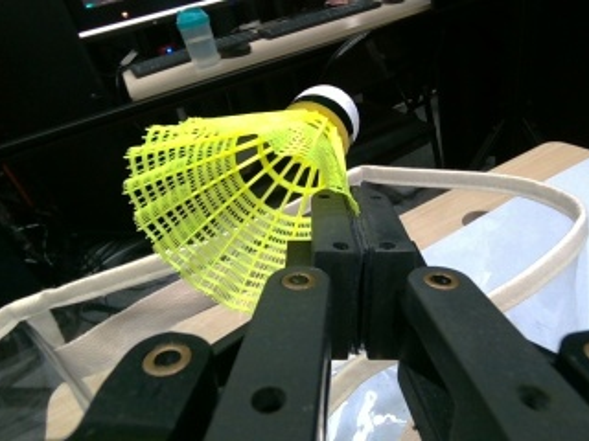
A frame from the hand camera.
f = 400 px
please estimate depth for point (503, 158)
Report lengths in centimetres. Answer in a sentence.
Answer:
From the lens, point (503, 158) is about 144.1 cm away.
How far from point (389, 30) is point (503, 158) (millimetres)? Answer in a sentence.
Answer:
The straight-line distance between point (503, 158) and point (389, 30) is 694 mm.
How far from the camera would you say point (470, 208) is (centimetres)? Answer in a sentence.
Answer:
Looking through the camera, point (470, 208) is about 53.3 cm away.
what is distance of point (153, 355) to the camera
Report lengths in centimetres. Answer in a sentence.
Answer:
The z-distance from the camera to point (153, 355) is 6.2 cm.
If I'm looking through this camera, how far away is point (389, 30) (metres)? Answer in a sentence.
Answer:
The distance from the camera to point (389, 30) is 1.088 m.
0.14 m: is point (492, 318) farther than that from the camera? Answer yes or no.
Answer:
no
